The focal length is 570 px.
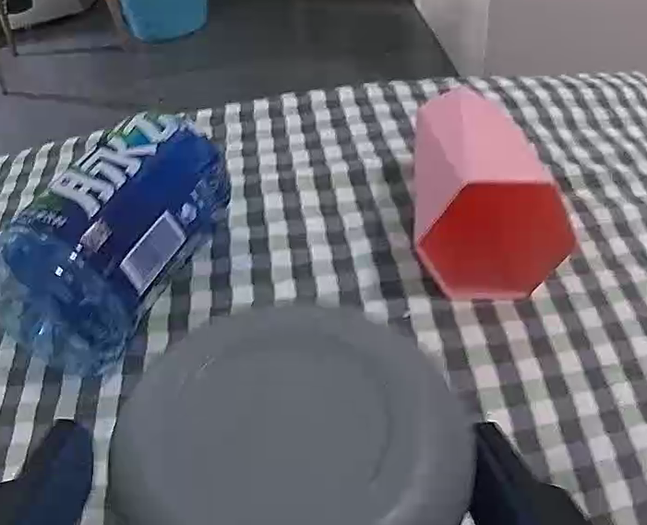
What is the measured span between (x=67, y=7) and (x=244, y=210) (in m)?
2.336

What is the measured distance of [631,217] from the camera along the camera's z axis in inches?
10.83

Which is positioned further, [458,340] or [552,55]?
[552,55]

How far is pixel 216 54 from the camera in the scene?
66.16 inches

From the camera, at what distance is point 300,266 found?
0.266 metres

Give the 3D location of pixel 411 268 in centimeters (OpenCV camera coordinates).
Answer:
(4.0, 0.3, 25.9)

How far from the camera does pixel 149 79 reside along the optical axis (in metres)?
1.605

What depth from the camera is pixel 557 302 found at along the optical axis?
24.0 cm

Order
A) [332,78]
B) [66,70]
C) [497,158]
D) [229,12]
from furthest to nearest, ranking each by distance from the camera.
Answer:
[229,12] > [66,70] > [332,78] > [497,158]

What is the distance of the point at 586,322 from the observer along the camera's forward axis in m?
0.231

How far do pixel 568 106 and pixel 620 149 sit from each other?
52 mm

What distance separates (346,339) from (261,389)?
0.056 feet

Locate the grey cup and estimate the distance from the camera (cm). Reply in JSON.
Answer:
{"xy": [296, 479], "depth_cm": 7.6}

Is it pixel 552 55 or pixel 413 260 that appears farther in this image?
pixel 552 55

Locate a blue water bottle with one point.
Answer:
(112, 246)

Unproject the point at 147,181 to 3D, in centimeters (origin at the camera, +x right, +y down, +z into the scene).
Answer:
(-7.1, -3.3, 22.2)

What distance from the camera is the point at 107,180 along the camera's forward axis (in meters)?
0.215

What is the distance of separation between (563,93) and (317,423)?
0.355 m

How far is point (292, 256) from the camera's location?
26.9 centimetres

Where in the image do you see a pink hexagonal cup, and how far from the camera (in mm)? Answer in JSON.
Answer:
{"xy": [481, 209], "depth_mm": 212}
